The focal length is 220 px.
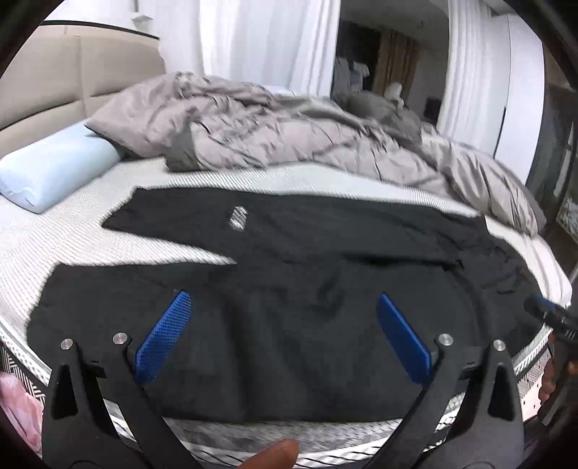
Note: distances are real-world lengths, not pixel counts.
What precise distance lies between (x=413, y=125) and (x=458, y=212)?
415mm

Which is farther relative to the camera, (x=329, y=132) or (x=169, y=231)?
(x=329, y=132)

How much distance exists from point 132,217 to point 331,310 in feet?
1.321

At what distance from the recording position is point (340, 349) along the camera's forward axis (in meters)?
0.211

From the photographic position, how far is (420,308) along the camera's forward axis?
25.9cm

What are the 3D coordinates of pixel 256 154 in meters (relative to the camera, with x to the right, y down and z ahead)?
(-0.084, -0.245, 0.684)

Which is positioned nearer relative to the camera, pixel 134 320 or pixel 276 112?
pixel 134 320

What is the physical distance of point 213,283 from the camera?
27.7cm

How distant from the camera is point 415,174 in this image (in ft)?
2.135

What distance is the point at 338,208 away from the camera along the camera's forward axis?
49.7cm

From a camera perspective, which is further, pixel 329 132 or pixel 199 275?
pixel 329 132

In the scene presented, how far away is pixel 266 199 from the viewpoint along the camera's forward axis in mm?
498

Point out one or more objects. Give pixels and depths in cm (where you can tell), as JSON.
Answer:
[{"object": "light blue pillow", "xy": [54, 170]}, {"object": "white patterned mattress", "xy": [72, 238]}, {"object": "rumpled grey duvet", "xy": [289, 137], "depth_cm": 73.0}, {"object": "small white logo", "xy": [238, 217], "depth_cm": 42.6}, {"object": "beige headboard", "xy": [72, 79]}]

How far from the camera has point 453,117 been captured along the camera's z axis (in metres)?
1.323

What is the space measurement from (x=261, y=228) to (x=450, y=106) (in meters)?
2.052

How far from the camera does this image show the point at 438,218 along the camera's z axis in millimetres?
485

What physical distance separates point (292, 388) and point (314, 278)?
15.9 centimetres

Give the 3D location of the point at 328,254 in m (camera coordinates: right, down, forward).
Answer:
(0.074, 0.040, 0.354)
